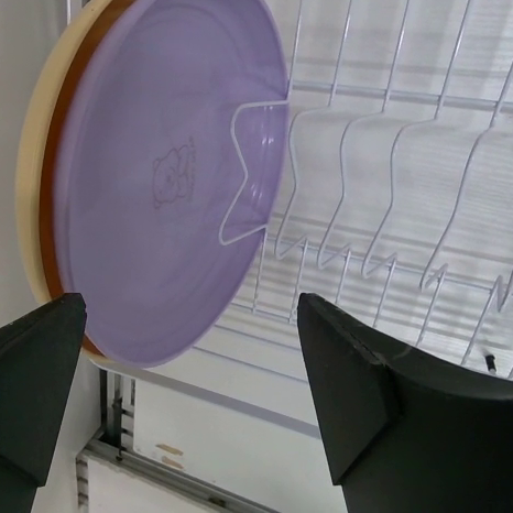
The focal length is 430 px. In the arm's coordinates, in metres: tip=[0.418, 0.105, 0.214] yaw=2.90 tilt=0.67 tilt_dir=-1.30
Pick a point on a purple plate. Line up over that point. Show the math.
Purple plate: pixel (149, 177)
Where the gripper would land: (293, 200)
Gap right in the picture ≈ -0.050 m
Gap up in the picture ≈ 0.032 m
Picture right, in the arm's axes = (cos(yaw), sin(yaw)) = (cos(2.90), sin(2.90)) = (-0.971, 0.239)
Picture up, in the arm's axes = (-sin(yaw), cos(yaw)) = (-0.239, -0.971)
Move = gap right · picture right + gap up · picture up = -0.050 · (-0.971, 0.239) + 0.032 · (-0.239, -0.971) = (0.041, -0.043) m
Goal = tip + move = (0.418, 0.105) + (0.041, -0.043) = (0.459, 0.062) m
Length of the move = √(0.041² + (-0.043)²) = 0.059 m
Lined up to begin with (within 0.02 m)? 0.059 ≥ 0.02, so no
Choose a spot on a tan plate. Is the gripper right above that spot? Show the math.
Tan plate: pixel (67, 61)
Where the gripper would land: (293, 200)
Gap right in the picture ≈ -0.046 m
Gap up in the picture ≈ 0.080 m
Picture right, in the arm's axes = (cos(yaw), sin(yaw)) = (cos(2.90), sin(2.90)) = (-0.971, 0.239)
Picture up, in the arm's axes = (-sin(yaw), cos(yaw)) = (-0.239, -0.971)
Move = gap right · picture right + gap up · picture up = -0.046 · (-0.971, 0.239) + 0.080 · (-0.239, -0.971) = (0.026, -0.089) m
Goal = tip + move = (0.418, 0.105) + (0.026, -0.089) = (0.444, 0.016) m
Length of the move = √(0.026² + (-0.089)²) = 0.093 m
Lined up (within 0.02 m)? 0.093 ≥ 0.02, so no
